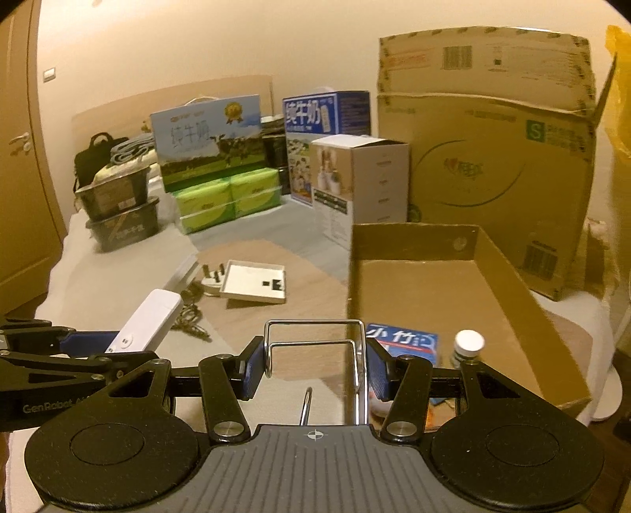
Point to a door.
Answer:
(15, 157)

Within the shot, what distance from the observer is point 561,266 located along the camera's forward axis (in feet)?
1.031

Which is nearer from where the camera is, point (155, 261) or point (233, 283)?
point (233, 283)

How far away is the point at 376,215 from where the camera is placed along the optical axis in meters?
0.493

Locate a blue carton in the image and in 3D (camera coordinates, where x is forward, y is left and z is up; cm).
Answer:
[402,341], at (27.1, -8.4, -6.5)

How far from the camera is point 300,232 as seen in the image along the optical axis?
588 millimetres

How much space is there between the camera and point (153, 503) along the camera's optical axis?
32mm

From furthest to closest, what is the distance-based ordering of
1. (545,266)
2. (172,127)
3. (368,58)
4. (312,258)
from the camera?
(368,58) > (172,127) > (312,258) > (545,266)

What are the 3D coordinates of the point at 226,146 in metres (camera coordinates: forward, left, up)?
(0.648, 0.213, 0.306)

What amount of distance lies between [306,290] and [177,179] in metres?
0.443

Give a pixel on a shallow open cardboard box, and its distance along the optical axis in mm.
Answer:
[508, 284], 318 mm

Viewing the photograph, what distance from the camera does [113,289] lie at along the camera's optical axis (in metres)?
0.449

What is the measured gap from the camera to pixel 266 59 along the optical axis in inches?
62.80

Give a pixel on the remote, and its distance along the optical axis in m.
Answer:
[152, 322], 0.182 m

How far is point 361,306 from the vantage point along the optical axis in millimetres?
374

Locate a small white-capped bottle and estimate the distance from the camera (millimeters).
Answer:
[467,345], 259 millimeters

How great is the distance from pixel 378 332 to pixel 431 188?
30.9 cm

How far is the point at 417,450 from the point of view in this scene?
0.050 meters

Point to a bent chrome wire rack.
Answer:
(313, 347)

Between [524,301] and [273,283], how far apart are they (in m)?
0.338

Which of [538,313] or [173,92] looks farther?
[173,92]

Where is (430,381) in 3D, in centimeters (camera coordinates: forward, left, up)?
(7.8, -3.4, -3.1)

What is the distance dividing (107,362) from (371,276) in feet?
1.197
